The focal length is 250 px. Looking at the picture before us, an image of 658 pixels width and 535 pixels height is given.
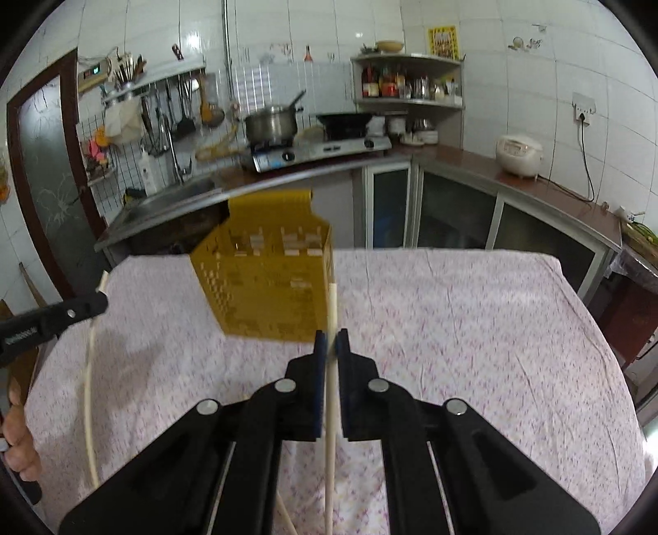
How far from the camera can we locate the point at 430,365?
265 mm

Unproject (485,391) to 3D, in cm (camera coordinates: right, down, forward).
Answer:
(17.6, 13.7, 22.3)

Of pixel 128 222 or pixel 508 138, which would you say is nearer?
pixel 128 222

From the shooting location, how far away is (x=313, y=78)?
1.257 m

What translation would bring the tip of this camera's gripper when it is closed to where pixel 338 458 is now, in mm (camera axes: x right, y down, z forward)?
(7, 140, 61)

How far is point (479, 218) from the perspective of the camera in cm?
101.5

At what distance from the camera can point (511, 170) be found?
0.924 metres

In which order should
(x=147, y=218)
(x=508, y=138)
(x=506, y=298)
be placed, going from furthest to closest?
(x=508, y=138), (x=147, y=218), (x=506, y=298)

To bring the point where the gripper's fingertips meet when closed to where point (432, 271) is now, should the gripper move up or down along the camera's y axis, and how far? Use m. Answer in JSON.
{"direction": "up", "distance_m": 0.034}

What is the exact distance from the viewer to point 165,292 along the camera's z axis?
1.308 ft

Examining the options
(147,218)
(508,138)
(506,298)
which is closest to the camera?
(506,298)

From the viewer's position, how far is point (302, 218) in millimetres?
293

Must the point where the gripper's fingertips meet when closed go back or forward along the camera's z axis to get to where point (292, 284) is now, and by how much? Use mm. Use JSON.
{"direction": "forward", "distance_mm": 125}

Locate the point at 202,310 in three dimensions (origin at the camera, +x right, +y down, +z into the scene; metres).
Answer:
(-0.198, 0.063, 0.356)

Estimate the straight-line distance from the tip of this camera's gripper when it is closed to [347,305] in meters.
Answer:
0.229

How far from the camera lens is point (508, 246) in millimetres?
914

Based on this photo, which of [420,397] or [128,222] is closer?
[420,397]

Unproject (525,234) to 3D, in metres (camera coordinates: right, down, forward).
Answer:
(0.820, -0.148, 0.820)

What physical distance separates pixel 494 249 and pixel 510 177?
14.42 inches

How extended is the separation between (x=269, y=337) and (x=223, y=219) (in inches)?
33.40

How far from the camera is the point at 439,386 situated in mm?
241

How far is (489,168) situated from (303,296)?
1226mm

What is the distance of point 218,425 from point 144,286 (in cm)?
50.0

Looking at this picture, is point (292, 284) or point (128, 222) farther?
point (128, 222)

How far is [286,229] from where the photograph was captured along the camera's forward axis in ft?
0.995

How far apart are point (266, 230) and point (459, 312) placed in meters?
0.286

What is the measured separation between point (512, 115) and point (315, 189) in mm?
1278
